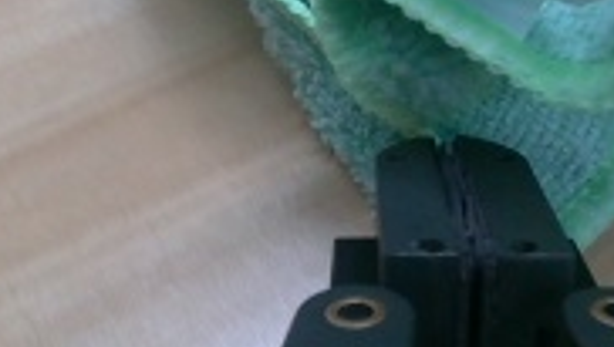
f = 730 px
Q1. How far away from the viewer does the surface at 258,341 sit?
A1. 10.6cm

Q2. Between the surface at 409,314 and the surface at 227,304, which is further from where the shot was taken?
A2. The surface at 227,304

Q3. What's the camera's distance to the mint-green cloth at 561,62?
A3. 9.0cm

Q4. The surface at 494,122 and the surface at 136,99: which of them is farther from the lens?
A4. The surface at 136,99

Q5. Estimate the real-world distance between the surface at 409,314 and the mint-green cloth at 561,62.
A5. 4.0cm

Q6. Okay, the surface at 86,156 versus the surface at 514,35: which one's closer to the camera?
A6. The surface at 514,35

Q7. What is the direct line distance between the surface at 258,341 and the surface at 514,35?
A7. 5.5cm

